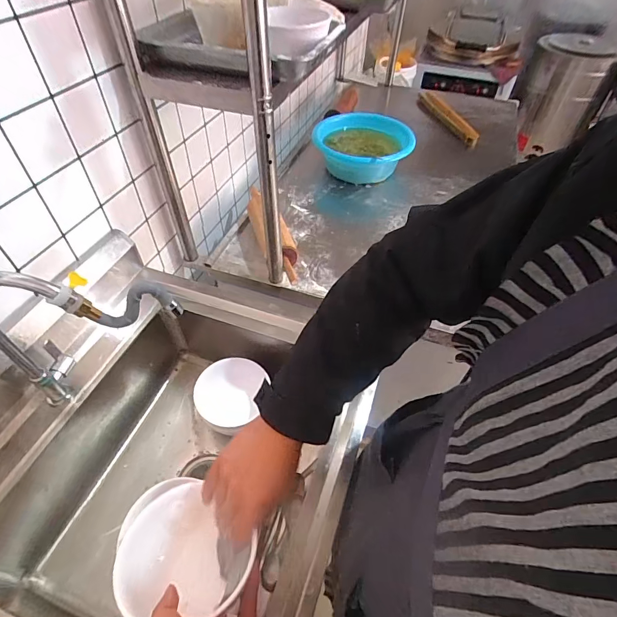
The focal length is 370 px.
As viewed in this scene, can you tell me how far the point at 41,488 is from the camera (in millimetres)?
617

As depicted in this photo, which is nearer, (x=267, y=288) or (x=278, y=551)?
(x=278, y=551)

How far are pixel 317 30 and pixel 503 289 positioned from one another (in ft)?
2.22

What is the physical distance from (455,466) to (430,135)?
164.4cm

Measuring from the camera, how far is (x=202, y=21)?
0.76 meters

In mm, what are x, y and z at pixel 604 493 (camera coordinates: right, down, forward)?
(126, 79, 160)

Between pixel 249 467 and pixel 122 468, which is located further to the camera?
pixel 122 468

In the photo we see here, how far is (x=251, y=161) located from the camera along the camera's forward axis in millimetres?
1317

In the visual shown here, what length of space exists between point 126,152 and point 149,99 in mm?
117

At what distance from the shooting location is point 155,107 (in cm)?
75.0

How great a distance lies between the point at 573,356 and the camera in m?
0.21

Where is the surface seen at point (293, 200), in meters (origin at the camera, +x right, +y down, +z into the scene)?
(-0.051, -0.365, 1.263)

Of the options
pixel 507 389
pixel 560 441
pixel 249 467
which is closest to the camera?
pixel 560 441

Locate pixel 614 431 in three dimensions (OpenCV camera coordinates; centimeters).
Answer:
(13.6, 5.4, 16.7)

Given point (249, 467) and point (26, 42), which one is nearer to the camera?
point (249, 467)

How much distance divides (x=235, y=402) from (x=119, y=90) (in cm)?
63.2

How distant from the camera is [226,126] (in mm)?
1130

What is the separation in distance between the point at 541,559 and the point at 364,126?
1537 mm

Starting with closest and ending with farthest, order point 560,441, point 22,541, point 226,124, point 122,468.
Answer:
point 560,441, point 22,541, point 122,468, point 226,124

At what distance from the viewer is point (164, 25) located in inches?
30.10

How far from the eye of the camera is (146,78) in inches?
27.37

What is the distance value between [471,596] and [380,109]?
2.31 metres

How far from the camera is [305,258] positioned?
41.38 inches
